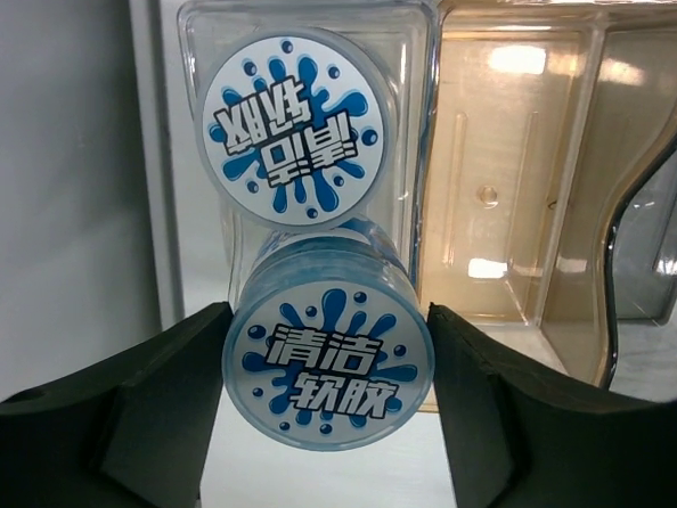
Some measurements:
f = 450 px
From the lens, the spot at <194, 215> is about 23.3 cm away.
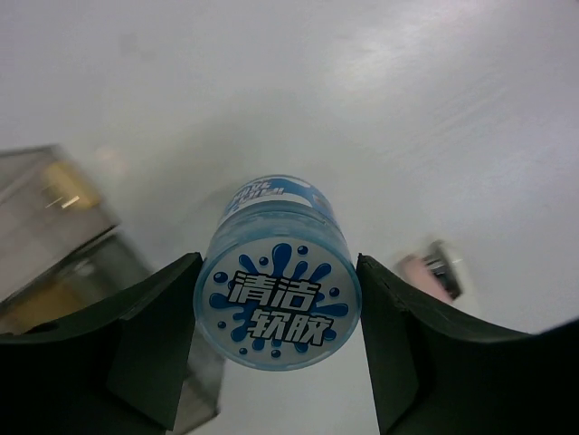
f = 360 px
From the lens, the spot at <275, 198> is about 14.7 cm away.
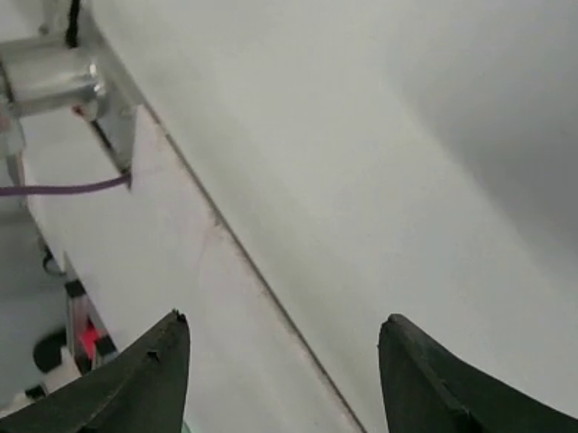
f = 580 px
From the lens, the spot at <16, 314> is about 159.6 cm away.
